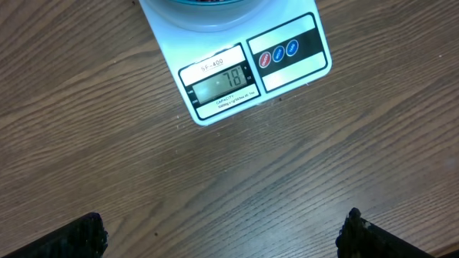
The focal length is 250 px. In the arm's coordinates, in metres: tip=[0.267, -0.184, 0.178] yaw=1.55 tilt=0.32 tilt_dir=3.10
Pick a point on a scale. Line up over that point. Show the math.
Scale: pixel (238, 54)
Where the gripper would land: (225, 146)
Error right in the picture ~ 0.011 m
Error up in the picture ~ 0.096 m
Picture right, in the arm's axes = (cos(yaw), sin(yaw)) = (cos(1.55), sin(1.55)) = (0.021, 1.000)
Picture up, in the arm's axes = (-sin(yaw), cos(yaw)) = (-1.000, 0.021)
Move = error right * picture right + error up * picture up = 0.011 * (0.021, 1.000) + 0.096 * (-1.000, 0.021) = (-0.096, 0.013) m
Target = tip + move = (0.267, -0.184) + (-0.096, 0.013) = (0.171, -0.171) m
Distance to move = sqrt((-0.096)**2 + 0.013**2) = 0.097 m
Lined up before the move (within 0.02 m)? 0.097 >= 0.02, so no
